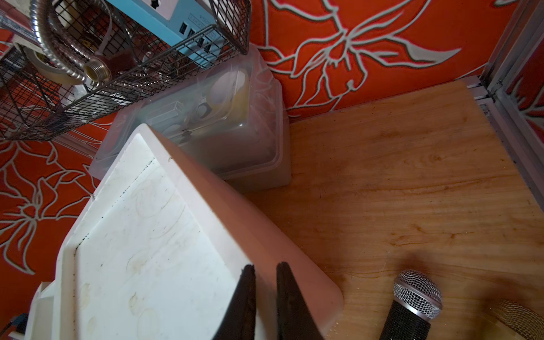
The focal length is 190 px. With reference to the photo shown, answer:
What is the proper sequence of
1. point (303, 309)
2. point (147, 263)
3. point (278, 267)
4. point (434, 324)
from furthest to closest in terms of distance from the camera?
point (434, 324)
point (147, 263)
point (278, 267)
point (303, 309)

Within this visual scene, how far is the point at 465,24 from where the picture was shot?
0.316 metres

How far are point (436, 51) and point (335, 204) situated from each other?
1.065ft

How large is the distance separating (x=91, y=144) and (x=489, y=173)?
112.5cm

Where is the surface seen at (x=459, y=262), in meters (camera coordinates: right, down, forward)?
(0.270, 0.125, 0.266)

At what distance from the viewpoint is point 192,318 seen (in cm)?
12.7

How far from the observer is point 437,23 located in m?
0.318

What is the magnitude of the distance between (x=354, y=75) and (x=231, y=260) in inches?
17.34

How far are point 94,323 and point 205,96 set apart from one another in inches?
11.95

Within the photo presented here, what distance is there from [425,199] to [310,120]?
11.03 inches

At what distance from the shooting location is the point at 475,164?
0.999 ft

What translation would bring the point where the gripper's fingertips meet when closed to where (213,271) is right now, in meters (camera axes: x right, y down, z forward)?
(-0.037, 0.017, 0.036)

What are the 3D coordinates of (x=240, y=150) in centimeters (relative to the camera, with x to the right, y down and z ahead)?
(-4.4, -2.6, 32.3)

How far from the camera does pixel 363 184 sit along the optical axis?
14.38 inches

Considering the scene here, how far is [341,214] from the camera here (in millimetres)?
359

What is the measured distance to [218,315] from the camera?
12.0 cm

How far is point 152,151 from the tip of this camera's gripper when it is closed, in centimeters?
16.5

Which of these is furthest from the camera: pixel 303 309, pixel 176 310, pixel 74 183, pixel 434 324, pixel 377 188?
pixel 74 183

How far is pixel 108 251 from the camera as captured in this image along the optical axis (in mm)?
210

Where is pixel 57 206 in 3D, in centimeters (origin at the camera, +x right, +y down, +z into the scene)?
(-72.9, 13.3, 66.3)

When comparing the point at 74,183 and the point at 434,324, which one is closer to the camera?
the point at 434,324

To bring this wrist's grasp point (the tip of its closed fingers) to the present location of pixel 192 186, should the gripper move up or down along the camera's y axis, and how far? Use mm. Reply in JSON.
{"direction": "up", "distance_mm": 37}

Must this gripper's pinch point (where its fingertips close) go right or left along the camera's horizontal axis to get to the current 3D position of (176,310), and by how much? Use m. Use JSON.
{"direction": "left", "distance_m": 0.064}

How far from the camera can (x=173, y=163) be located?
16.5 centimetres

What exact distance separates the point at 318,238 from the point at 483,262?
21.9 cm

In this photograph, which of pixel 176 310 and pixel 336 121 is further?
pixel 336 121

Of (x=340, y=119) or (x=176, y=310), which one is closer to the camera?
(x=176, y=310)
